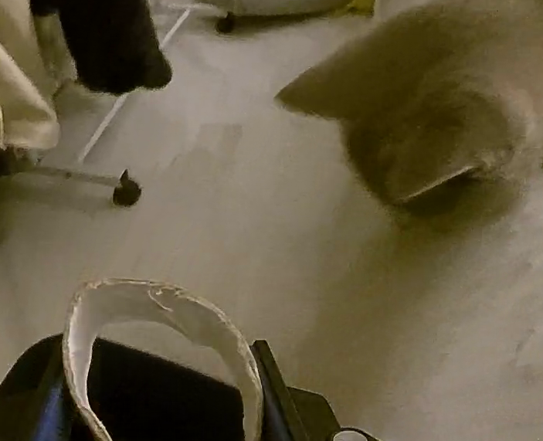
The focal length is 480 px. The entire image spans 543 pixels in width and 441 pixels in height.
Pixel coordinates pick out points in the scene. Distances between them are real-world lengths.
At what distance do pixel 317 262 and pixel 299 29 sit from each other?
29.71 inches

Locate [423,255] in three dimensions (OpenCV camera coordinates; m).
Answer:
(0.084, 0.018, 0.252)

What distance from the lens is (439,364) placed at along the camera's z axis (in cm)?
20.0

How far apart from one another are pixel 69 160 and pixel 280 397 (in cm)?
85.1

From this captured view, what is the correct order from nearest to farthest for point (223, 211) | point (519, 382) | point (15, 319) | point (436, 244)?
point (519, 382) < point (436, 244) < point (15, 319) < point (223, 211)

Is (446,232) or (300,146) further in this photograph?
(300,146)

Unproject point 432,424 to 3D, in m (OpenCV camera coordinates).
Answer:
(0.072, 0.083, 0.180)

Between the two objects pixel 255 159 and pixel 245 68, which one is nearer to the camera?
pixel 255 159

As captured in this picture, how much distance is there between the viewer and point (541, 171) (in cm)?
27.0

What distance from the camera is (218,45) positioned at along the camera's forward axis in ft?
3.84

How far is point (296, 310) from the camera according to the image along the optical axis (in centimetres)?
68.7

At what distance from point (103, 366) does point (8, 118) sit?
32.0cm

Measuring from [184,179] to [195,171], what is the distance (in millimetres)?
30

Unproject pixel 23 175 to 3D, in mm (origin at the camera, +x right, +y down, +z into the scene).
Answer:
(-496, -94, 863)

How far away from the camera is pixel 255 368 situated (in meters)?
0.11

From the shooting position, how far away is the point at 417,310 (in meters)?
0.23

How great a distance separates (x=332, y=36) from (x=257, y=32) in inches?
7.96

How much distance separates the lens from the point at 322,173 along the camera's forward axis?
0.87 m

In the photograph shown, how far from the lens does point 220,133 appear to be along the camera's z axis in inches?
37.15

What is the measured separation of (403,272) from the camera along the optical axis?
0.835 feet

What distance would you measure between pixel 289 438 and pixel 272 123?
0.91 metres

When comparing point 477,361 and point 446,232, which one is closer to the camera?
point 477,361

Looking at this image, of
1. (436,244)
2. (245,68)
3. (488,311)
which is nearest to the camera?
(488,311)
